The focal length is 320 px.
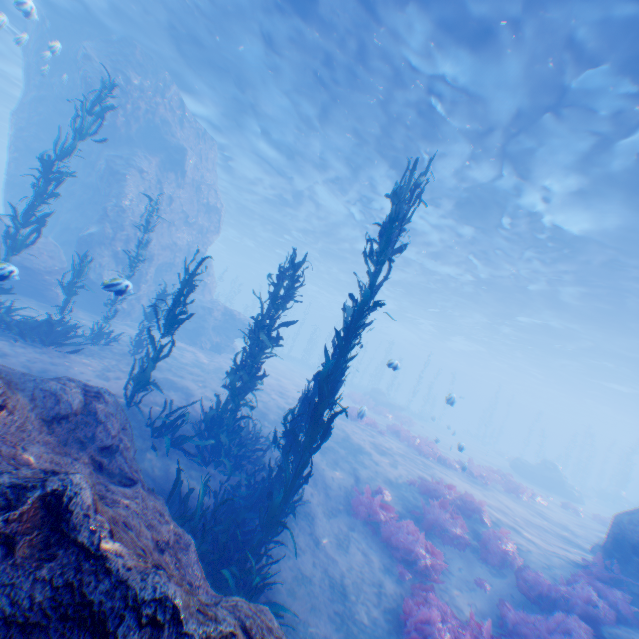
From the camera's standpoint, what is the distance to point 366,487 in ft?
32.9

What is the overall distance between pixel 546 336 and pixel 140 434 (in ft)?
114

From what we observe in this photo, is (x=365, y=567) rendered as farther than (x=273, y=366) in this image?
No

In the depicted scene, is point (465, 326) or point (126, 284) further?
point (465, 326)

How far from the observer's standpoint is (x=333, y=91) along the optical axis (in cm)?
1300

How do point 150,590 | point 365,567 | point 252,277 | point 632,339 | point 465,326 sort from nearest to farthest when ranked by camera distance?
point 150,590 → point 365,567 → point 632,339 → point 465,326 → point 252,277

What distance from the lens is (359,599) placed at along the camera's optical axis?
21.5 feet

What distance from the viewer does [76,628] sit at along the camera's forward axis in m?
1.97

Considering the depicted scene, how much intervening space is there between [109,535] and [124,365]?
8859mm

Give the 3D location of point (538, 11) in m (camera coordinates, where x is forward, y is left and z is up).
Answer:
(7.93, -5.44, 7.64)

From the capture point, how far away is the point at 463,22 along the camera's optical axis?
8812 millimetres

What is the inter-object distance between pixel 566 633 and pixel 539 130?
45.9 ft

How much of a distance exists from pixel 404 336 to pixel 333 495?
61.0m

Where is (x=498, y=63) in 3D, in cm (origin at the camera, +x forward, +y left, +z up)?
(944, -529, 756)

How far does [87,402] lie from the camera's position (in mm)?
4816

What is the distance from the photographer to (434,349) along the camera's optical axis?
222 ft

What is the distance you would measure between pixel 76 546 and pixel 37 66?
24420mm

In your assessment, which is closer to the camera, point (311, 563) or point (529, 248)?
point (311, 563)

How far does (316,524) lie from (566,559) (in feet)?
25.6

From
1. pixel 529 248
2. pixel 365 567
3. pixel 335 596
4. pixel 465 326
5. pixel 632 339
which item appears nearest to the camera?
pixel 335 596

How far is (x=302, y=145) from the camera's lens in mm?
17469

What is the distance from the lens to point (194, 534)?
567cm

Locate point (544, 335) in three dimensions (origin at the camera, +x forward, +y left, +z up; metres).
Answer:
(30.50, -21.49, -1.57)
